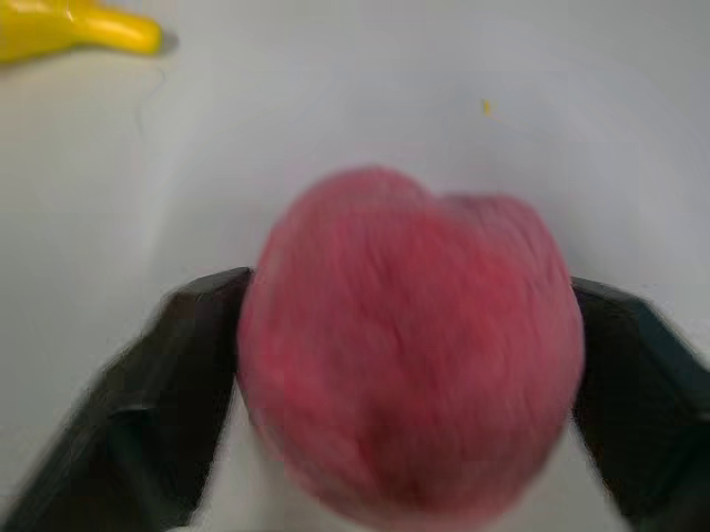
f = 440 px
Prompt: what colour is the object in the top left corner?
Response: the object in the top left corner is yellow.

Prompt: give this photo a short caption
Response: a peach held between dark gripper fingers

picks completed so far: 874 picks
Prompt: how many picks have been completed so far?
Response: 874 picks have been completed so far.

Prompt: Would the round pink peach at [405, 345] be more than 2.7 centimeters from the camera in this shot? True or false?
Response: True

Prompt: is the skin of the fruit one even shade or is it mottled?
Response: it's mottled, with lighter and darker patches and faint streaks.

